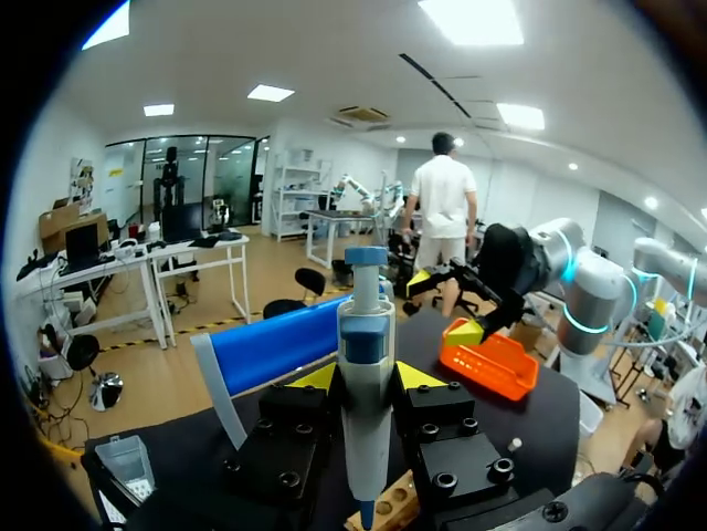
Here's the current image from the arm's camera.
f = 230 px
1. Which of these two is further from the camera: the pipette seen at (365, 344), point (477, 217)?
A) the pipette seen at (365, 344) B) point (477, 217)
B
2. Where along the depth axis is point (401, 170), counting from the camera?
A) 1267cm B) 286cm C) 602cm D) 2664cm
C
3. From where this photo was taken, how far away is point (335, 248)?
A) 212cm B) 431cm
B
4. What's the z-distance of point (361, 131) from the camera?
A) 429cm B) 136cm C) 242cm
A
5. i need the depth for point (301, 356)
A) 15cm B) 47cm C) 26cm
C
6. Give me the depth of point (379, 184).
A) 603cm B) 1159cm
A
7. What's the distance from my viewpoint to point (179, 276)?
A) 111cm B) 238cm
B
